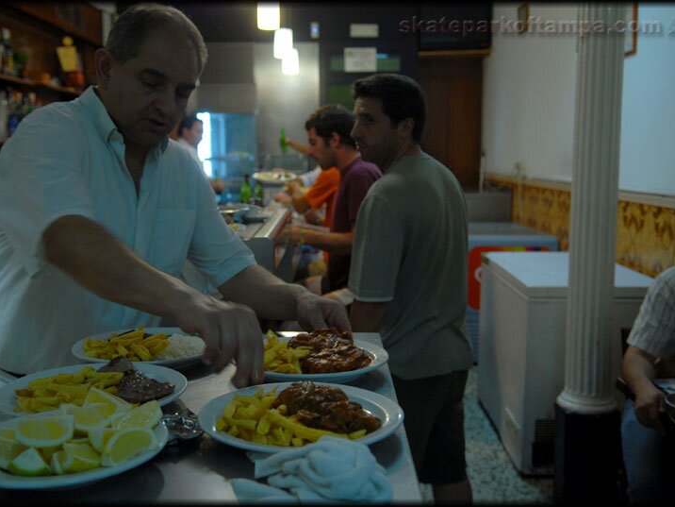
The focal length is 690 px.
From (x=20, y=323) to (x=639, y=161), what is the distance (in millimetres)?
2981

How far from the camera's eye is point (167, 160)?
1880 millimetres

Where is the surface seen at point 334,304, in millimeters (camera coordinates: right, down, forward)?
(-8, 119, 1615)

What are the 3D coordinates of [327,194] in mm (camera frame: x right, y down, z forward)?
(-66, -389, 4601)

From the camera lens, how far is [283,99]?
7810 mm

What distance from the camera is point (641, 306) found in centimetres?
269

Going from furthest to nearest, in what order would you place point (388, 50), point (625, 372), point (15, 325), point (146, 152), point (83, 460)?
point (388, 50) → point (625, 372) → point (146, 152) → point (15, 325) → point (83, 460)

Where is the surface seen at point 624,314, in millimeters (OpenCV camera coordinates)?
(1241, 265, 3002)

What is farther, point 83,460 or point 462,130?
point 462,130

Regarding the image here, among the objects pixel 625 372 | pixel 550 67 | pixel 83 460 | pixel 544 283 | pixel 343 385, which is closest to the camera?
pixel 83 460

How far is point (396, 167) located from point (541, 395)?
136cm

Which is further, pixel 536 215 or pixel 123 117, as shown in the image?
pixel 536 215

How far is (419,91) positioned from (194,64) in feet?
4.24

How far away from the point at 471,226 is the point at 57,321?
453cm

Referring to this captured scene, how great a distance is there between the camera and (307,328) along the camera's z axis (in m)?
1.67

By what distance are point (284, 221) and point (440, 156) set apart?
504 cm

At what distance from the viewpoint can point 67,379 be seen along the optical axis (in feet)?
3.73

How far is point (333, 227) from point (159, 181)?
6.63 feet

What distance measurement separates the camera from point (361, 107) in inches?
108

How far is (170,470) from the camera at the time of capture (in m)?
0.92

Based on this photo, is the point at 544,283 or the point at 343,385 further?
the point at 544,283

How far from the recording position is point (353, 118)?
4.25 meters

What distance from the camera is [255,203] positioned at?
399cm
